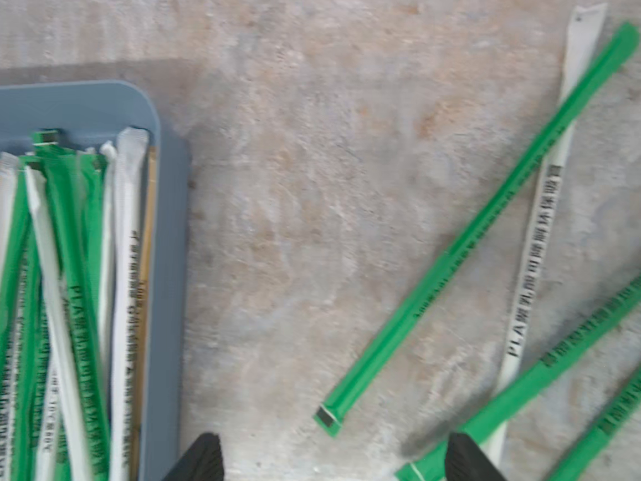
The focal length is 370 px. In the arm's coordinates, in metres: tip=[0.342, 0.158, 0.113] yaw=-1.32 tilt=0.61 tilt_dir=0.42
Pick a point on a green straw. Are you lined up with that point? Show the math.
Green straw: pixel (332, 411)
Spot straight below the gripper: (365, 377)
Offset right in the image ≈ -0.017 m
Offset up in the image ≈ -0.016 m
Image right, in the arm's axes = (cos(yaw), sin(yaw)) = (cos(-1.32), sin(-1.32)) = (0.248, -0.969)
Image up, in the arm's axes = (-sin(yaw), cos(yaw)) = (0.969, 0.248)
Move = offset right * image right + offset up * image up = -0.017 * (0.248, -0.969) + (-0.016) * (0.969, 0.248) = (-0.020, 0.013) m
Target = tip + move = (0.342, 0.158) + (-0.020, 0.013) = (0.322, 0.171) m
Distance to move = sqrt((-0.020)^2 + 0.013^2) = 0.024 m
Lined up (within 0.02 m)? 0.024 >= 0.02, so no
